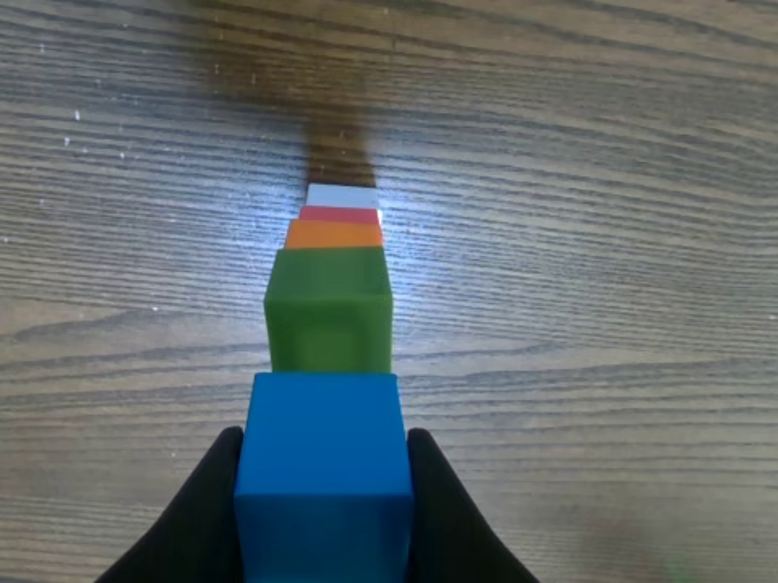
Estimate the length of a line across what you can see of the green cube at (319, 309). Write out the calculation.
Real size ≈ 2.6 cm
Edges: (266, 309), (391, 309)
Size in pixels = 391 - 266 = 125 px
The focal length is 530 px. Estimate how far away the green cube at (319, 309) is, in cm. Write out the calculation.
Depth = focal length * real size / size in pixels = 530 * 2.6 / 125 = 11.0 cm
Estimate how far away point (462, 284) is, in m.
0.218
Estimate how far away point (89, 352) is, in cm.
23.6
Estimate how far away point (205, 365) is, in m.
0.238
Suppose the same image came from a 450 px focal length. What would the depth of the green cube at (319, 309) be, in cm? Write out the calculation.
Depth = focal length * real size / size in pixels = 450 * 2.6 / 125 = 9.4 cm
